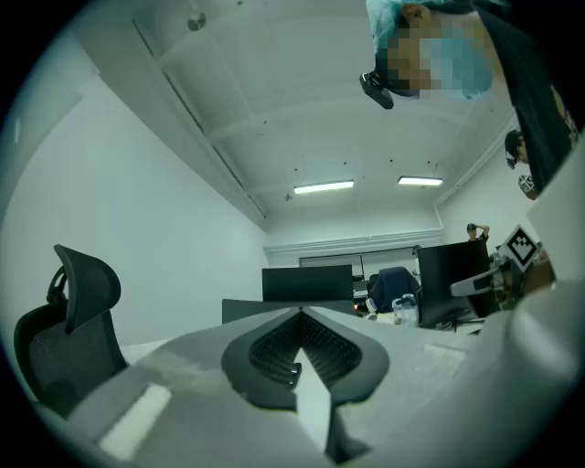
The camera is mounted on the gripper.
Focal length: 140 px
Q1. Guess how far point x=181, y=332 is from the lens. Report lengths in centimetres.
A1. 101.3 centimetres

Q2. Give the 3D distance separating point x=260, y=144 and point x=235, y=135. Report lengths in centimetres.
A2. 51.1 centimetres

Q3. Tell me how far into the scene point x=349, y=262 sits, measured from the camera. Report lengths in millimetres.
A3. 3741 millimetres

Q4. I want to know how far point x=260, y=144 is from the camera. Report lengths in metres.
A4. 2.300 metres

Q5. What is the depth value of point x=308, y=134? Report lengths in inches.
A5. 82.8 inches

